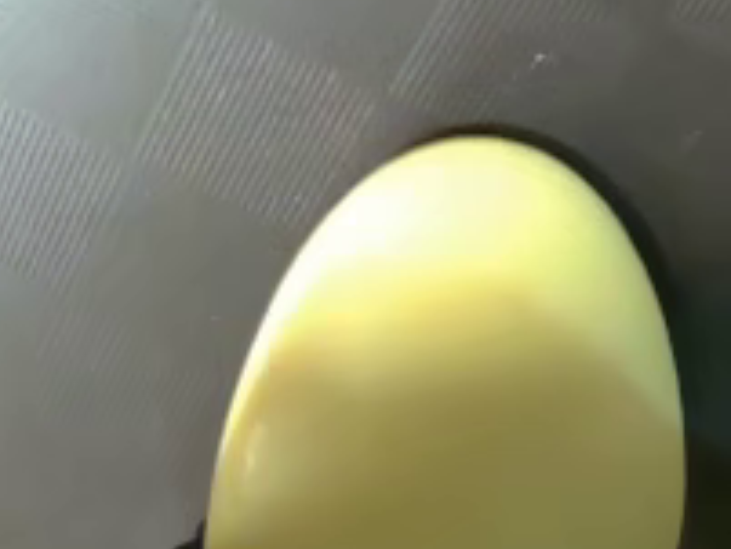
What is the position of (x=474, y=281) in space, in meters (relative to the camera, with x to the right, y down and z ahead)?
(0.007, 0.000, 0.072)

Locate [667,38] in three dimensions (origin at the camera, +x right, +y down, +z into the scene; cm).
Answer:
(1.9, -1.5, 7.2)

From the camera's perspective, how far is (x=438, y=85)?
0.248 feet

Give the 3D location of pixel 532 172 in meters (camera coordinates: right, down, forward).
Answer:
(0.011, -0.007, 0.077)

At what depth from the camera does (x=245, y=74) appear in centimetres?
7.6

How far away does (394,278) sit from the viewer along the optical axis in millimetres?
73

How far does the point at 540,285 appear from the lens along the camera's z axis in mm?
72

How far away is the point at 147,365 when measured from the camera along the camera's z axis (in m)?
0.089

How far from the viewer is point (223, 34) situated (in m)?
0.075

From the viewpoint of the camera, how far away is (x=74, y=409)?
9.2 centimetres

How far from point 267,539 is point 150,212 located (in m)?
0.023

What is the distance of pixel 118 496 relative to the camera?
0.096 m

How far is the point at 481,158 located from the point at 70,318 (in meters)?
0.032

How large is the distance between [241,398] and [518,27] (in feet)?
0.099

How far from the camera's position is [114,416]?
92 mm

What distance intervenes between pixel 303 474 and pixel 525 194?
0.023 m

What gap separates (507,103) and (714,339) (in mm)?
24
